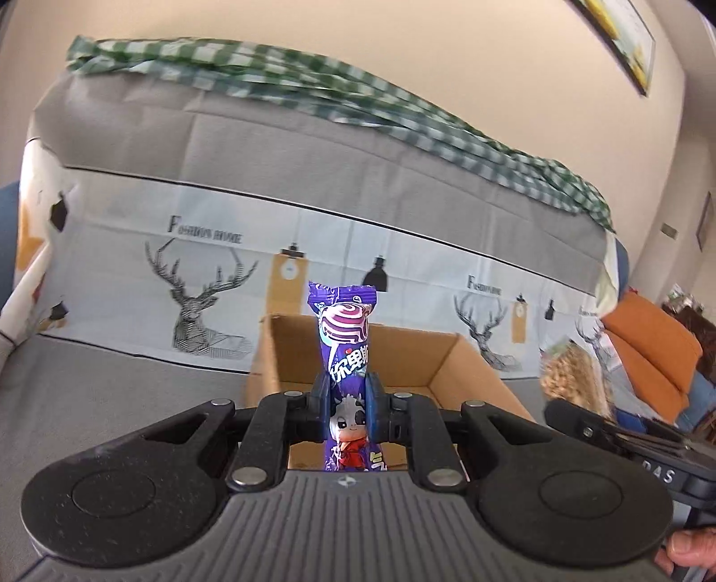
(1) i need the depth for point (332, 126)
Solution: 0.530 metres
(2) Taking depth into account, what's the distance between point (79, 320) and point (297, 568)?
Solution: 0.519 metres
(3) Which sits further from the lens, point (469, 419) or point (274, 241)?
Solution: point (274, 241)
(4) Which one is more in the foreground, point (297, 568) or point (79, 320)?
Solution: point (297, 568)
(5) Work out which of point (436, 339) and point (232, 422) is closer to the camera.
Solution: point (232, 422)
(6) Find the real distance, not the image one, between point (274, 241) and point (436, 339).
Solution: 0.306 metres
